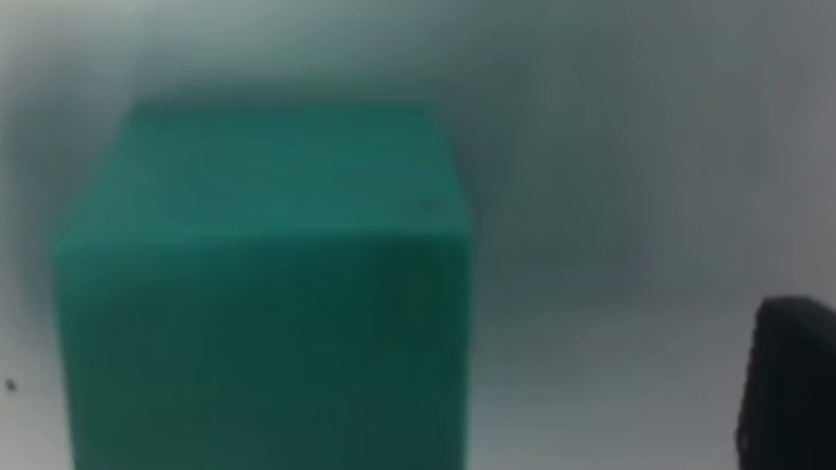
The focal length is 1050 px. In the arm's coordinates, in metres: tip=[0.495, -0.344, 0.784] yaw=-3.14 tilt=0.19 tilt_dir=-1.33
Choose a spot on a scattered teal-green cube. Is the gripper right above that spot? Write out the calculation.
Scattered teal-green cube: at (261, 306)
Going straight down, the gripper lands at: (322, 361)
Error right in the picture ~ -0.006 m
Error up in the picture ~ 0.013 m
Picture right, in the arm's axes = (cos(yaw), sin(yaw)) = (cos(-3.14), sin(-3.14)) = (-1.000, -0.002)
Picture up, in the arm's axes = (-sin(yaw), cos(yaw)) = (0.002, -1.000)
Move = error right * picture right + error up * picture up = -0.006 * (-1.000, -0.002) + 0.013 * (0.002, -1.000) = (0.006, -0.013) m
Target = tip + move = (0.495, -0.344) + (0.006, -0.013) = (0.501, -0.357) m
Distance to move = sqrt(0.006**2 + (-0.013)**2) = 0.014 m
Lined up (within 0.02 m)? 0.014 < 0.02, so yes
